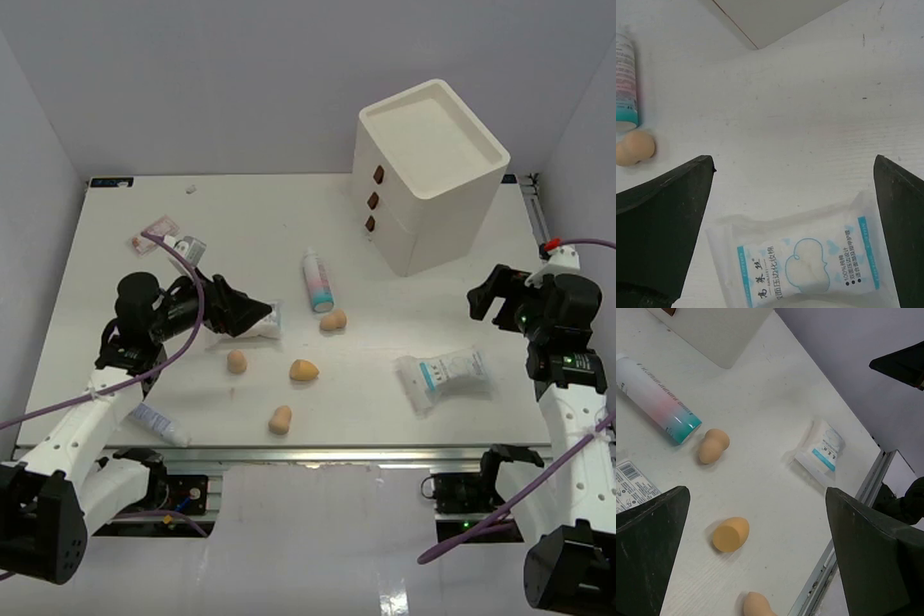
distance from fingertips to the packet seen at (805, 261) ... 15 cm
